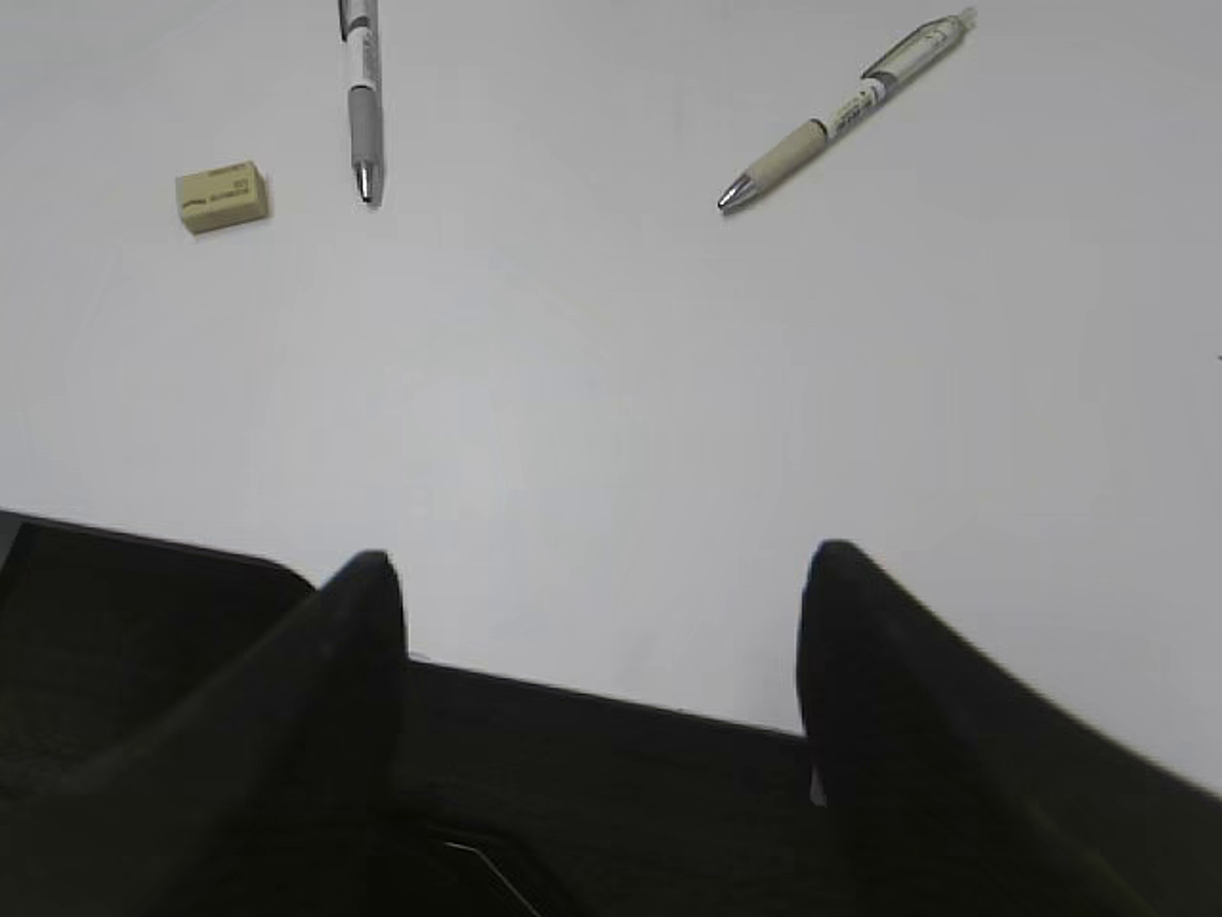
Going by the image alone, is the pen at pixel (944, 33) on the right or the left of the eraser at pixel (226, 195)?
Answer: right
Does the eraser at pixel (226, 195) have a width smaller than 5 centimetres?
Answer: yes
Looking at the frame, which way is the eraser at pixel (226, 195) from the pen at pixel (944, 33), up or down?
Answer: down
